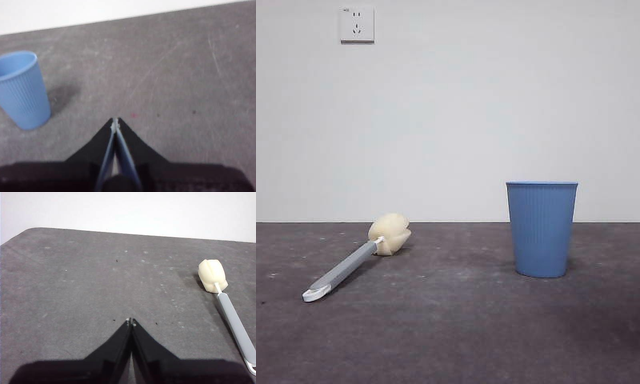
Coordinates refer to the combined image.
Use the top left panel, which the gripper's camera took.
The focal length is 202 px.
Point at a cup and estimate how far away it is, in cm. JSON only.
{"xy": [16, 89], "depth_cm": 25.7}
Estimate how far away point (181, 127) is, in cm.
28.2
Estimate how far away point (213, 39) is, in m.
0.484
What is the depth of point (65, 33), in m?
0.687
